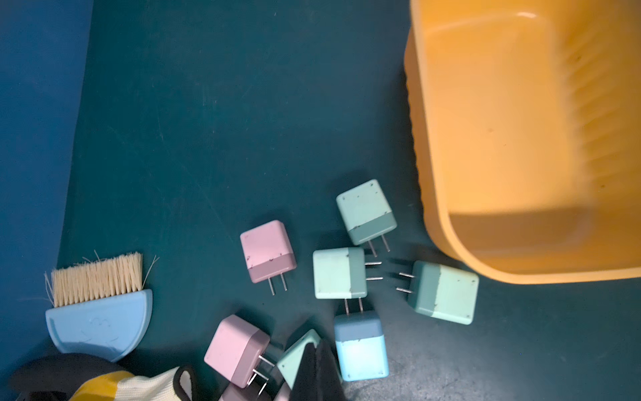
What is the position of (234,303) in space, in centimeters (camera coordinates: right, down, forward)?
(-8.4, 8.8, 23.0)

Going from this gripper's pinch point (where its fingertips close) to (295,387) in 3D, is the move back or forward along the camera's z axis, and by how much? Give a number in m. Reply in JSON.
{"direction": "back", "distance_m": 0.027}

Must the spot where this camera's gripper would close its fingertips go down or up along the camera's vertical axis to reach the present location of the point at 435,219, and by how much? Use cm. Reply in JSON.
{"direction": "up", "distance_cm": 4.6}

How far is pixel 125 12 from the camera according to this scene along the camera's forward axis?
11.09 inches

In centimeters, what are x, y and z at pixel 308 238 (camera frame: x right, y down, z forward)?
(-0.8, 2.5, 22.7)

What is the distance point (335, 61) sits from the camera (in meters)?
0.240

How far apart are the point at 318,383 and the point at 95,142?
358 millimetres

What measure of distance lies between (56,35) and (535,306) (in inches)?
22.96

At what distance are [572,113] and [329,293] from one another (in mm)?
262

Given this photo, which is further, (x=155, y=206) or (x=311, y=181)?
(x=155, y=206)

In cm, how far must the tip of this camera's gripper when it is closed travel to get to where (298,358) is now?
12.1

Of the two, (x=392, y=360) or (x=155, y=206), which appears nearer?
(x=392, y=360)

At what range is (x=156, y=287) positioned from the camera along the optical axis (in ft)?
0.797

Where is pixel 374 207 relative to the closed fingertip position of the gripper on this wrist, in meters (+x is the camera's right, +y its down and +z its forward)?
(0.050, -0.054, 0.100)

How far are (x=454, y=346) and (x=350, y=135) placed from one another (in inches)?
8.22

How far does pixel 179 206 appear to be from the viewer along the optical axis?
9.75 inches

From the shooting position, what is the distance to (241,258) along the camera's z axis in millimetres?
234

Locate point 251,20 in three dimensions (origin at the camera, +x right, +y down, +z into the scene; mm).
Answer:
(-75, -207, 257)

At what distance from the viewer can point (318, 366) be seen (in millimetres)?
76

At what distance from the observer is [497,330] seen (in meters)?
0.199

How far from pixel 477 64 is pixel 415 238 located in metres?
0.169

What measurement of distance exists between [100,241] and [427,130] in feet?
1.149

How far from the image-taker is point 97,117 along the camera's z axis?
0.894 feet

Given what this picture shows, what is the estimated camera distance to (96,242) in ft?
0.844

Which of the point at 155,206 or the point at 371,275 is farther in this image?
the point at 155,206
